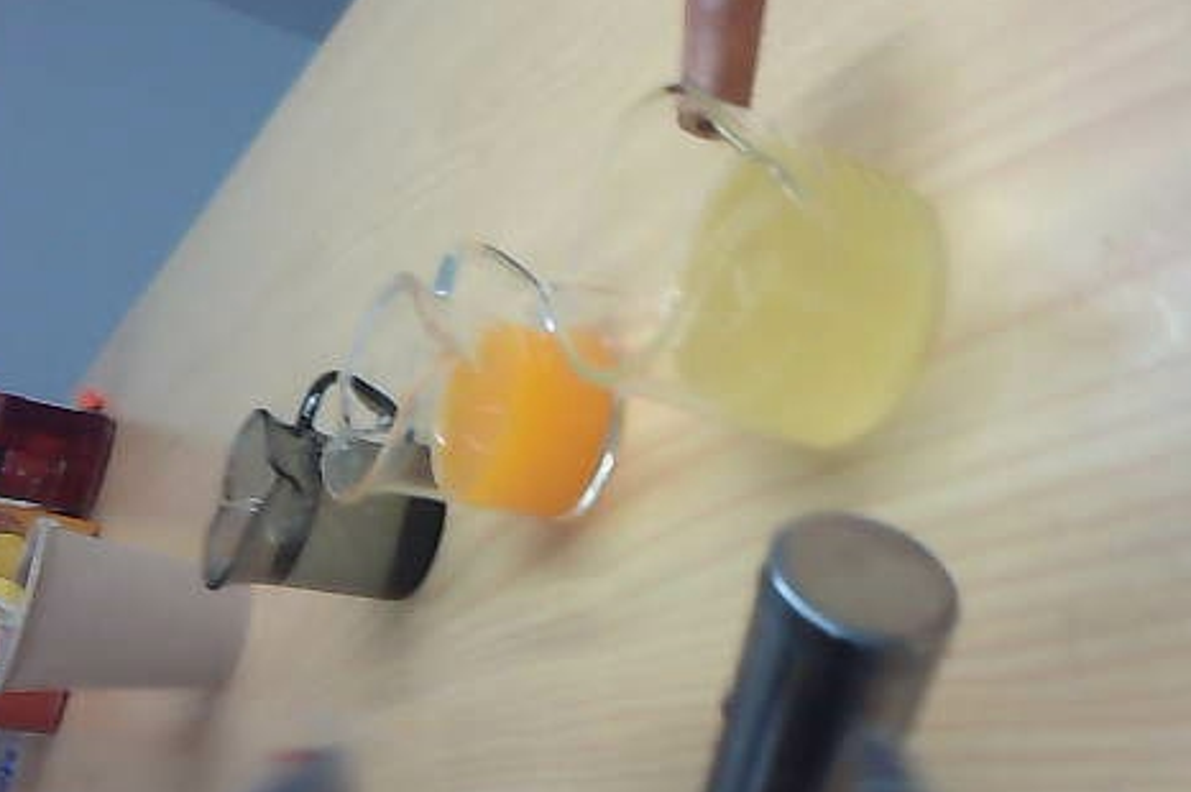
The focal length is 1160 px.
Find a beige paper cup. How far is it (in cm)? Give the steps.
Pixel: (118, 616)
Edge pixels: (27, 606), (233, 666)
Apparent size = sqrt((233 - 27)^2 + (666 - 606)^2) = 215 px
Real size: about 9.2 cm
Distance from the camera = focal length * real size / apparent size = 1160 * 9.2 / 215 = 49.6 cm
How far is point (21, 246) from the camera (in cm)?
187.6
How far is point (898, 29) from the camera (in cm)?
26.2
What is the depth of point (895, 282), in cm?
21.8
